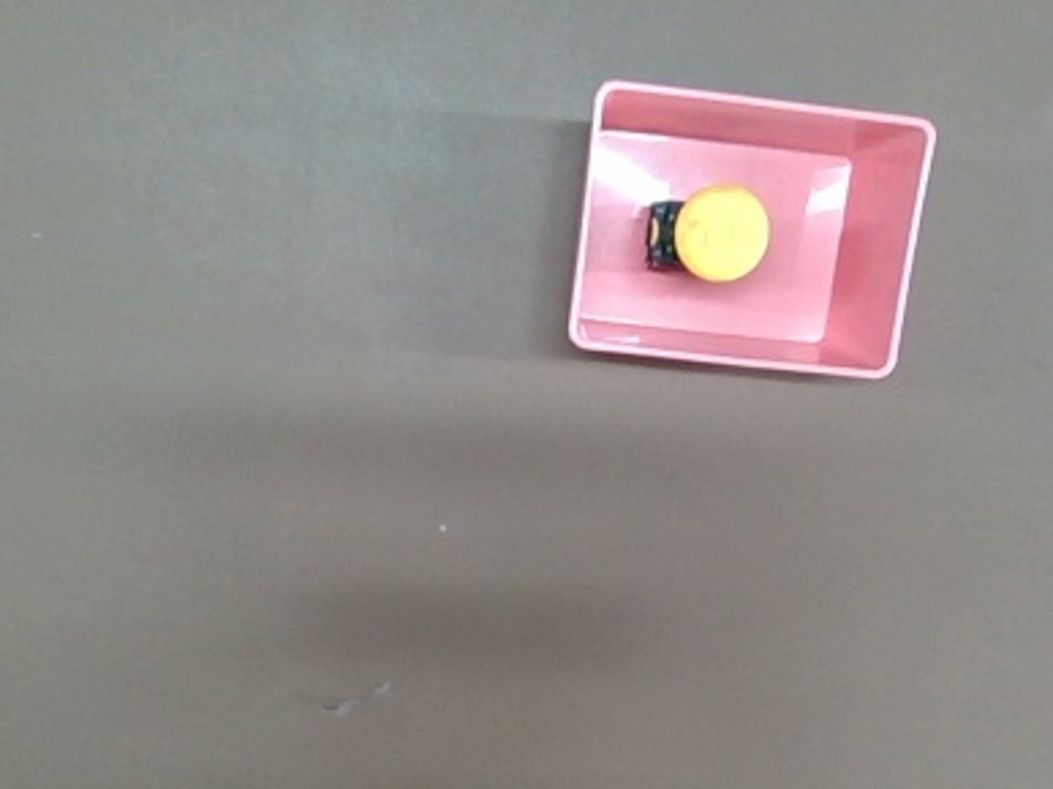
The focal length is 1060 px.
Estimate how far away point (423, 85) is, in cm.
48.9
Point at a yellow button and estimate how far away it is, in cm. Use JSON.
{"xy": [722, 224], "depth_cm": 42.8}
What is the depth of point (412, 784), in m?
0.566
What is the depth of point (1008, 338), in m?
0.531
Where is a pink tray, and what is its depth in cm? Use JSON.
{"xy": [836, 175], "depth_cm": 50.5}
